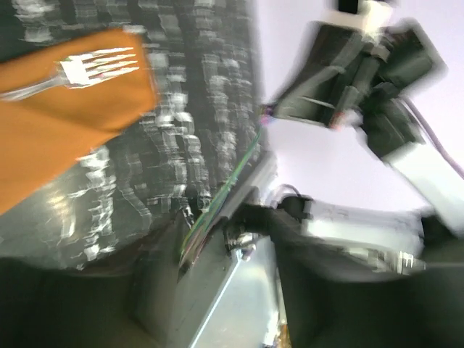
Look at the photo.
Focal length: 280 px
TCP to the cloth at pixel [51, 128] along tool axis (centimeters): 8.1
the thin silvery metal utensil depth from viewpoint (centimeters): 24.3
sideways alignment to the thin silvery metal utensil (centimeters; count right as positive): -13.0
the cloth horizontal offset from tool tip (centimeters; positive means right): -13.5
